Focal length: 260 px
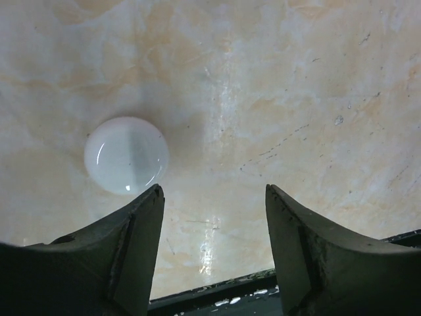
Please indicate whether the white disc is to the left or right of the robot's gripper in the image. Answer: Left
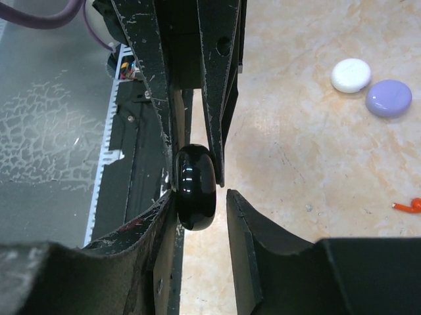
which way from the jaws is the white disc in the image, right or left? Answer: Right
